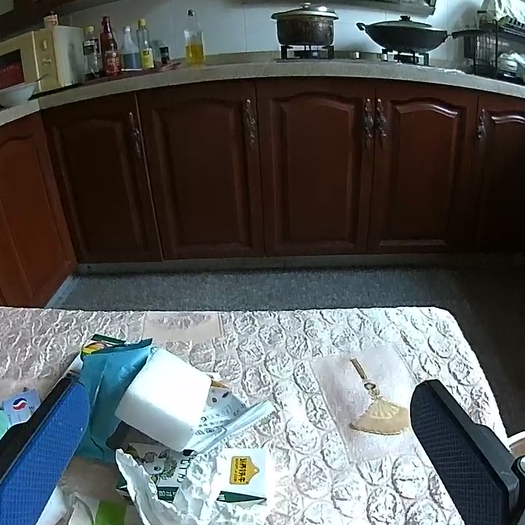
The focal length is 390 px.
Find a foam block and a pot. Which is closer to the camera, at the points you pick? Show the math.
Foam block: at (163, 404), depth ≈ 25.9 cm
Pot: at (307, 26), depth ≈ 116.5 cm
Depths: 25.9 < 116.5
Closer: foam block
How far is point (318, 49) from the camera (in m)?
1.28
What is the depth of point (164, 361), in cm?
31.2
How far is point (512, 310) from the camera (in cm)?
122.1
